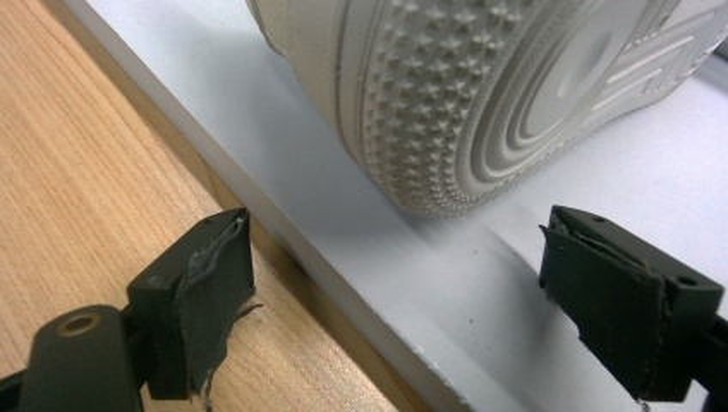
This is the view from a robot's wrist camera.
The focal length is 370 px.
* **closer: point (x=538, y=230) or point (x=134, y=302):** point (x=134, y=302)
* **the studded sneaker sole @ (x=479, y=84) depth estimate (cm):** 5
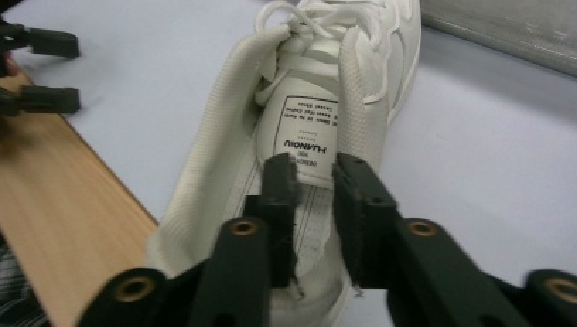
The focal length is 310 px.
* **closer: the labelled tongue @ (x=306, y=138) or point (x=99, y=135):** labelled tongue @ (x=306, y=138)
* **point (x=275, y=200) depth estimate (cm):** 8
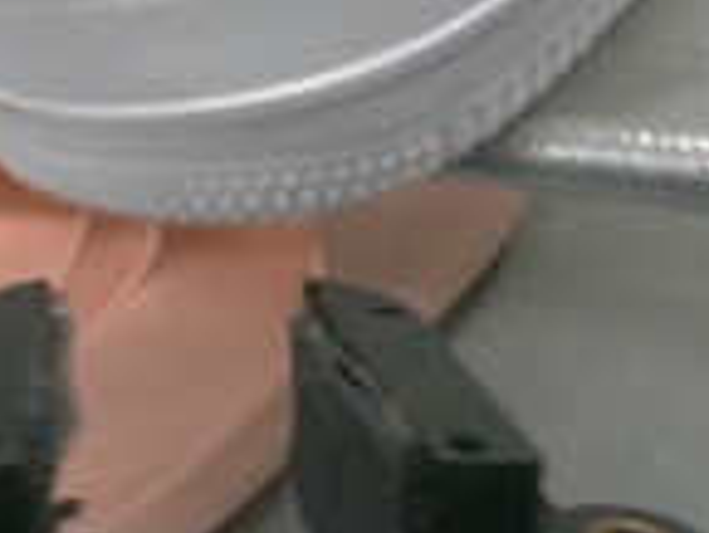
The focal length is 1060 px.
* **closer: point (x=70, y=491) or point (x=246, y=56):** point (x=246, y=56)
* **point (x=242, y=530) depth estimate (cm):** 33
